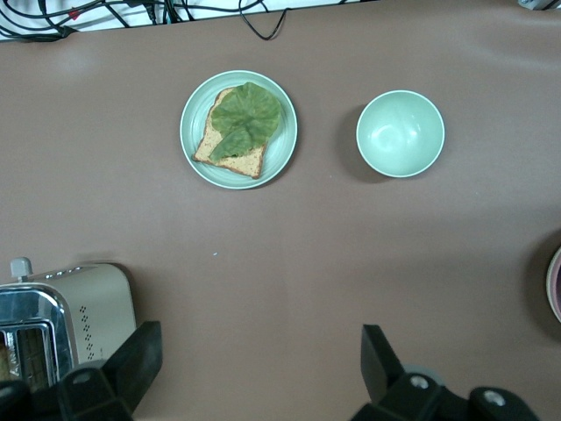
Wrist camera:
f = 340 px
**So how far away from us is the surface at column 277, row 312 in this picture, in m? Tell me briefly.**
Maybe 0.594 m.

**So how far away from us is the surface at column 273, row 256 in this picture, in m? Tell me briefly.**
Maybe 0.593 m.

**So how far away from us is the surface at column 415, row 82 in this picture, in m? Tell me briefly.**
Maybe 0.573 m.

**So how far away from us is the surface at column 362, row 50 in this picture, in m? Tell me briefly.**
Maybe 0.578 m.

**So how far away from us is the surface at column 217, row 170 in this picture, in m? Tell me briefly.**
Maybe 0.585 m.

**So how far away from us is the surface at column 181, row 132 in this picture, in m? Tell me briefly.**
Maybe 0.575 m.

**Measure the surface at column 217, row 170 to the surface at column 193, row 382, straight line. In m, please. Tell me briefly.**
0.382 m or so.

